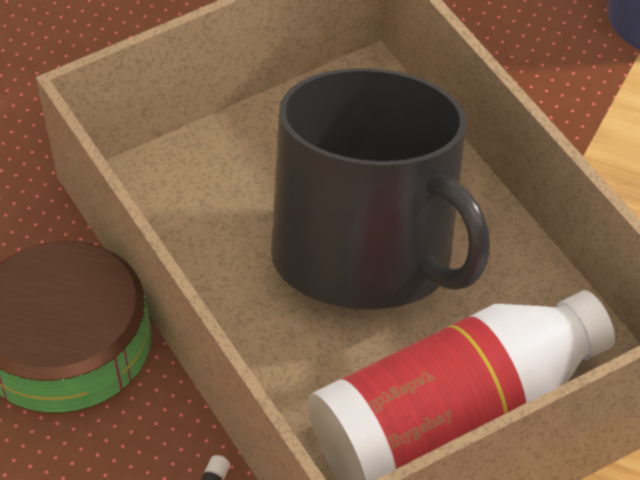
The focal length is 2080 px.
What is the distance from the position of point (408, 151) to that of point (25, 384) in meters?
0.222

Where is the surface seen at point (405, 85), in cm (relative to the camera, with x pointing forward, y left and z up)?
(101.7, -4.2, 7.6)

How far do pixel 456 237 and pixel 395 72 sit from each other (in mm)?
93

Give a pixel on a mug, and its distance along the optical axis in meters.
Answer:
(372,207), 0.959 meters

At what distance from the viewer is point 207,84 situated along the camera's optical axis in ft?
3.599

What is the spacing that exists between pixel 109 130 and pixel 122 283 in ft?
0.374

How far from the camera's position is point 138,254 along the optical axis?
0.994 m

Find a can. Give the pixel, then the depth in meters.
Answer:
[69, 326], 0.985 meters

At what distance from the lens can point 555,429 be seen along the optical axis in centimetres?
91.2

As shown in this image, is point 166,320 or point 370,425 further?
point 166,320

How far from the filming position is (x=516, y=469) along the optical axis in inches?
36.16

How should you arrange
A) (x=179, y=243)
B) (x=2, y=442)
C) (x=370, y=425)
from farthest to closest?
(x=179, y=243) → (x=2, y=442) → (x=370, y=425)

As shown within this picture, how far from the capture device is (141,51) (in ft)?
3.462

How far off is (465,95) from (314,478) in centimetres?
27.2

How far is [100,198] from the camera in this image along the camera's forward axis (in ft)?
3.343

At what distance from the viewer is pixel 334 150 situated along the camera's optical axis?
1040mm

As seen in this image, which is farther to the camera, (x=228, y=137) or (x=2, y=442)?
(x=228, y=137)

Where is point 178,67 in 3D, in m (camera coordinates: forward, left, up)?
(1.077, 0.073, 0.089)

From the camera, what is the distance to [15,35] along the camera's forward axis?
1.166m
